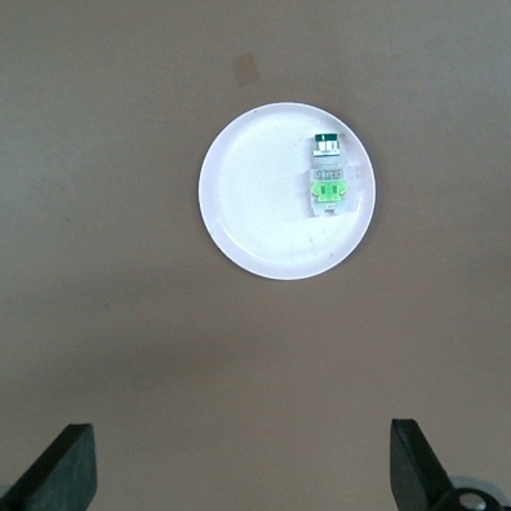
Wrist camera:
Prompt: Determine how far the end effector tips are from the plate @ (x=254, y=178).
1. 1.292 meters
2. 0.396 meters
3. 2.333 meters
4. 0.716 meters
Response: 2

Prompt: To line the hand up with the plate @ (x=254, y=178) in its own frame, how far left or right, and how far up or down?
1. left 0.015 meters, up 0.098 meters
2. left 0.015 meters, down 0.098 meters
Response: 1

